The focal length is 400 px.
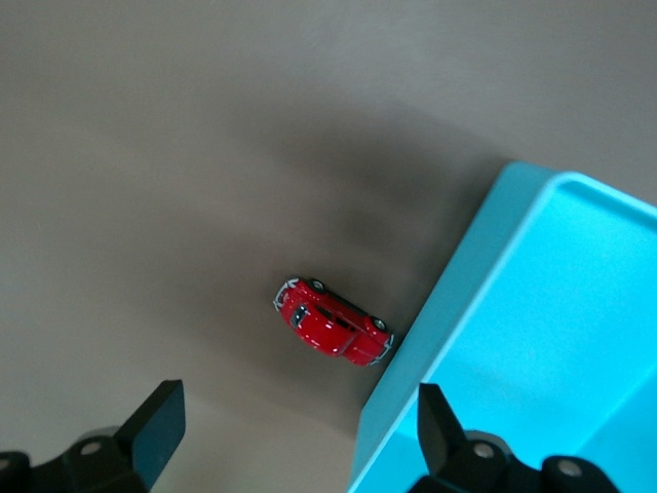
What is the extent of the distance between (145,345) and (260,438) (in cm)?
16.7

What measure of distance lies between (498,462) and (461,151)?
257 mm

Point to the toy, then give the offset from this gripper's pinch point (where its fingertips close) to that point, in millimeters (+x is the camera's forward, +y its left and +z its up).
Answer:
(335, 321), offset (183, -14, -5)

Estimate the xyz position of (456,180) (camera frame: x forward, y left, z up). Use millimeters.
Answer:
(322, -102, 55)

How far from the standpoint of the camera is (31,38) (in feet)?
1.038

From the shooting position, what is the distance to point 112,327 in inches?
16.48

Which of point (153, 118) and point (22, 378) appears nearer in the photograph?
point (153, 118)

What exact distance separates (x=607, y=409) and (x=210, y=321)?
1.321 ft

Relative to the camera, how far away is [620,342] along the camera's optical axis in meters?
0.359

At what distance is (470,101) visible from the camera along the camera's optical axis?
0.979ft

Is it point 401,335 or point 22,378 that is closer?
point 401,335

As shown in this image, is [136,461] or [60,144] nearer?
[136,461]

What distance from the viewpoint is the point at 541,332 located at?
1.195 feet

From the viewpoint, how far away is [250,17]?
29.4 centimetres

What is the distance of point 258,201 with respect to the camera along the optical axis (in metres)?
0.348

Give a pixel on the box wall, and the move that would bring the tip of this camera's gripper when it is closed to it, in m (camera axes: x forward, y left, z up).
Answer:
(533, 339), offset (0.204, -0.199, -0.025)

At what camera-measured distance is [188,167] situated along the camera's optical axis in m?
0.343

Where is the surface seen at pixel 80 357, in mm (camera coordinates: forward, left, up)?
(441, 281, -123)

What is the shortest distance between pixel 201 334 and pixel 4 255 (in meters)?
0.214
